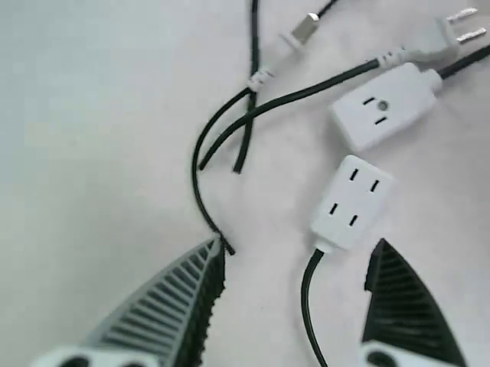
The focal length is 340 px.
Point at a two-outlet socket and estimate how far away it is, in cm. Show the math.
Location: (352, 202)
Edges: (331, 243), (372, 165)
Apparent size = √((372 − 331)² + (243 − 165)²) = 88 px
True size ≈ 4.9 cm
Depth = focal length × true size ÷ apparent size = 340 × 4.9 ÷ 88 = 18.9 cm
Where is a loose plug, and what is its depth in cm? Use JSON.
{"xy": [452, 34], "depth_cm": 17.8}
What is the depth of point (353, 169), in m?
0.192
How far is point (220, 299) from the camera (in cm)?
22.6
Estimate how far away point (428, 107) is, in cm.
17.5
